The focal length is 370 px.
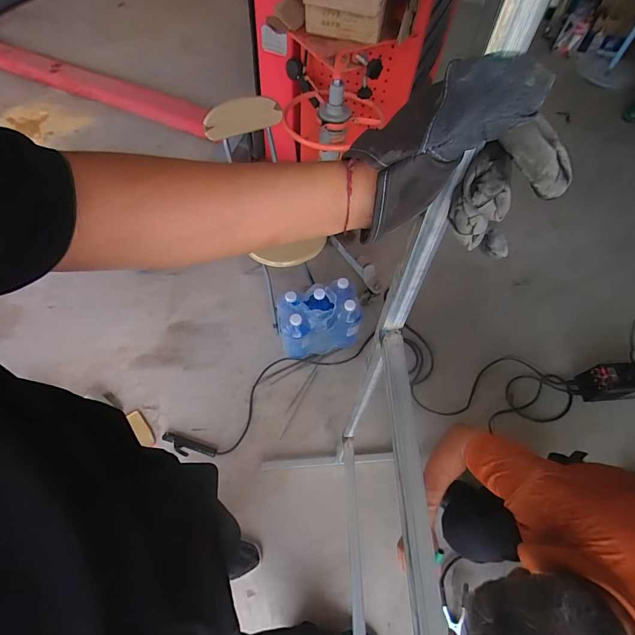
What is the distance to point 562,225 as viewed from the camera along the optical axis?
1.886 m

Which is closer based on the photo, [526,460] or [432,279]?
[526,460]

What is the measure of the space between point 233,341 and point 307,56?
1.147 metres

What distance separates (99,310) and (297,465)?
104.8 centimetres

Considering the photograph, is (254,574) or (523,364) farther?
(523,364)

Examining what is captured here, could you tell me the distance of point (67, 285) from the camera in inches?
61.18

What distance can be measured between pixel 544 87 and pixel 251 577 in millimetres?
1294

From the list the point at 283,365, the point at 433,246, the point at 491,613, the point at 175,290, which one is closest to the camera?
the point at 433,246

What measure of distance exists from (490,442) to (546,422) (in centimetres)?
66.9

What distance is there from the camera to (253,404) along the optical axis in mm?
1349

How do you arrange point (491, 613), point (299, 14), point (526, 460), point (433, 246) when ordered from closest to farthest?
point (433, 246) < point (491, 613) < point (526, 460) < point (299, 14)

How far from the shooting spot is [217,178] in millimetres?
290

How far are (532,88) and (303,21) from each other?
114.4 centimetres

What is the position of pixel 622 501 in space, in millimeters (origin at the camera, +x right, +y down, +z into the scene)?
(533, 322, 643)

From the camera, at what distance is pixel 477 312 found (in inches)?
65.53

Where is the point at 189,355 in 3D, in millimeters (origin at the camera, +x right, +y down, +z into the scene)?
(-500, 149, 1437)

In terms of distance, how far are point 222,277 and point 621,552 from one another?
4.873ft

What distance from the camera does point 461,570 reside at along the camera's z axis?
3.511 ft

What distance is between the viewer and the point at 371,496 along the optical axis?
48.03 inches

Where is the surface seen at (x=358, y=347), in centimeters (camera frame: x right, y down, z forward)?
(16.1, 11.7, 144.7)

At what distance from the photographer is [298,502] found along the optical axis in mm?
1182

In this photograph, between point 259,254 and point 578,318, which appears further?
point 578,318

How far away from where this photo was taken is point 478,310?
1666 mm
